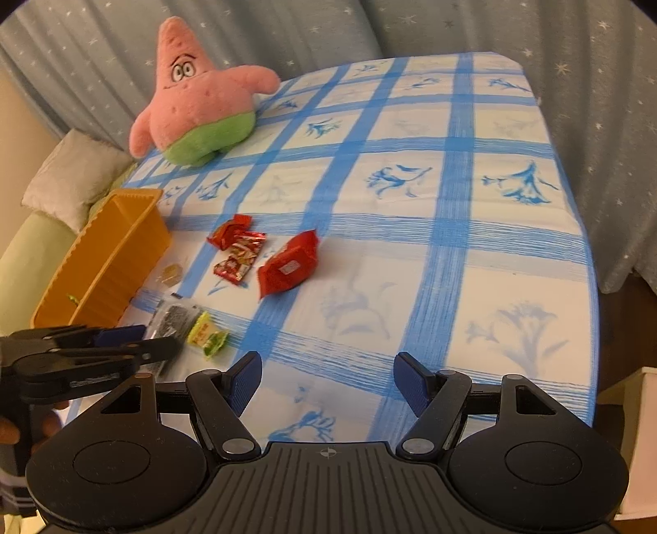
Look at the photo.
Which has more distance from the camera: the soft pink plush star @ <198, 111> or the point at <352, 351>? The soft pink plush star @ <198, 111>
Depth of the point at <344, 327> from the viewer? 7.9 inches
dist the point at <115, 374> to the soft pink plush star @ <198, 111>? 13.5 inches
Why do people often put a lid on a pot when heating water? To make it boil faster
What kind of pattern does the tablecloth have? It has blue crossing stripes on white, with blue leafy plant designs in between.
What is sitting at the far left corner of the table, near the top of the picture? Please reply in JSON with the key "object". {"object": "pink starfish plush toy"}
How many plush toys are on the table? There is one plush toy on the table.
